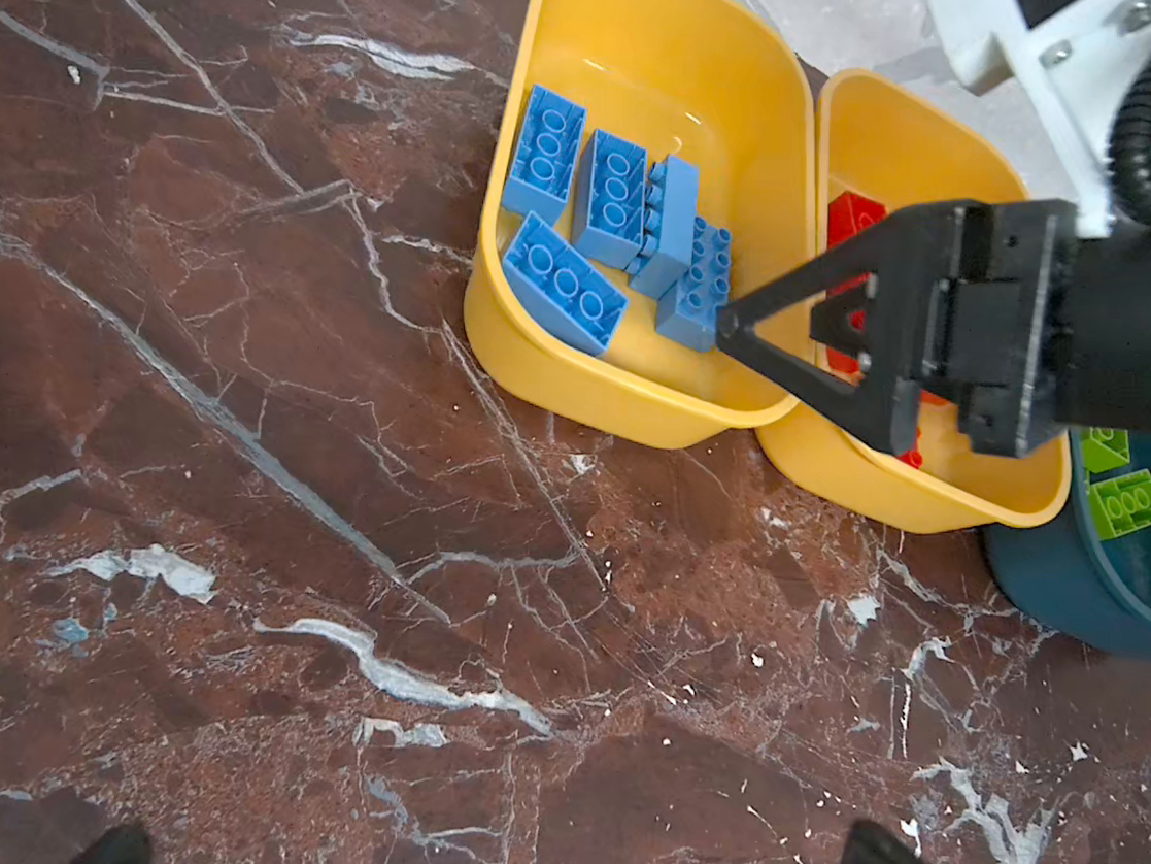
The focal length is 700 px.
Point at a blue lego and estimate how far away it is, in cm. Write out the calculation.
Pixel: (664, 258)
Edges: (654, 297), (681, 158)
Apparent size = √((681 − 654)² + (297 − 158)²) = 142 px
Actual size ≈ 7.1 cm
Distance from the camera = focal length × actual size ÷ apparent size = 700 × 7.1 ÷ 142 = 35.0 cm
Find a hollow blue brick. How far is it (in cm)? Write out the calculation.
Pixel: (684, 318)
Edges: (680, 342), (716, 228)
Apparent size = √((716 − 680)² + (342 − 228)²) = 120 px
Actual size ≈ 6.7 cm
Distance from the camera = focal length × actual size ÷ apparent size = 700 × 6.7 ÷ 120 = 39.1 cm
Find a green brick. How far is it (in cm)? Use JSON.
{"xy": [1124, 498], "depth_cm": 43.8}
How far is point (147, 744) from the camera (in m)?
0.242
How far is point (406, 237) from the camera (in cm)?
34.2
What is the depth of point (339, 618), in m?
0.277
